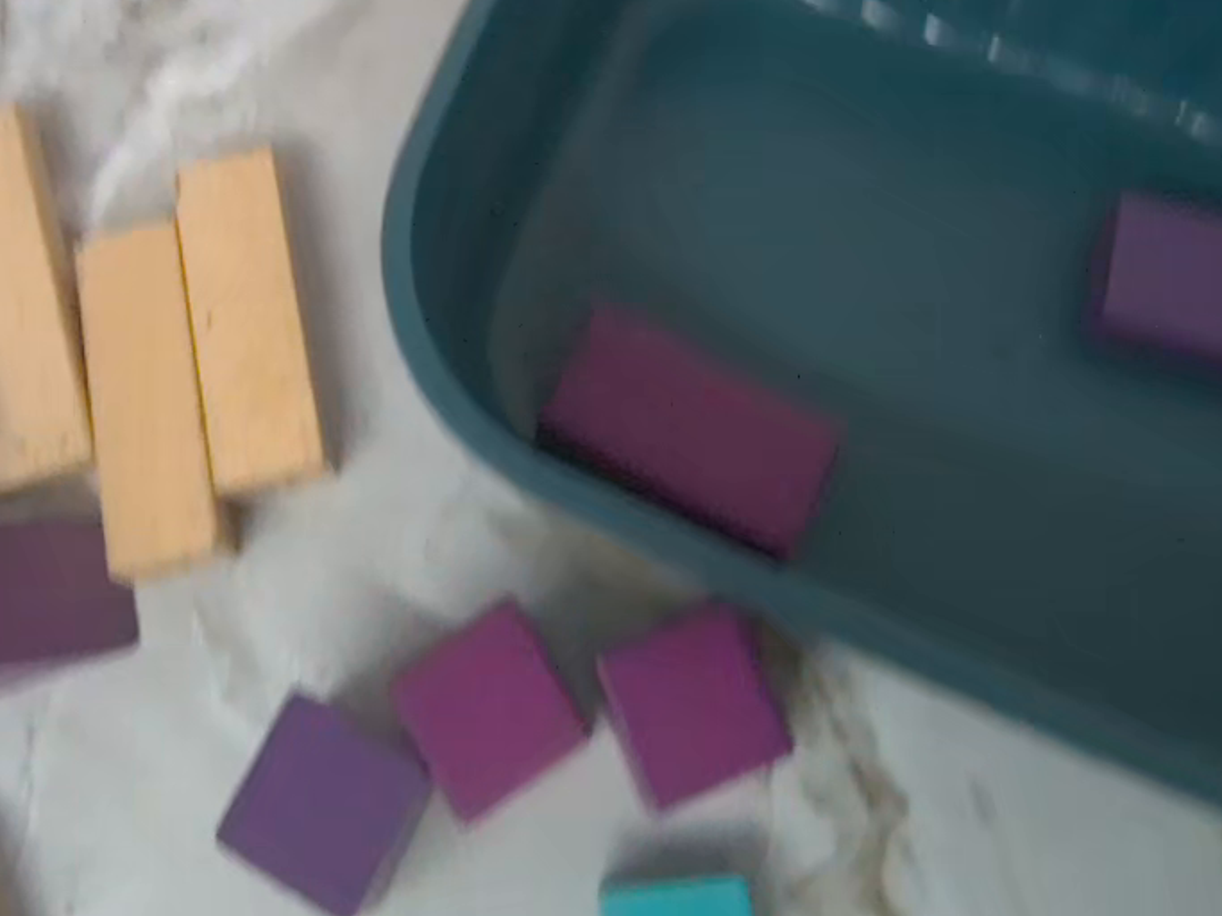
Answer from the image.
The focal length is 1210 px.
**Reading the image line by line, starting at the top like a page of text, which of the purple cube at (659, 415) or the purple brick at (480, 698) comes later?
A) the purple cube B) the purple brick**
B

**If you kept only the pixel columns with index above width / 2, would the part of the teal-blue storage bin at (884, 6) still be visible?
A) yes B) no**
A

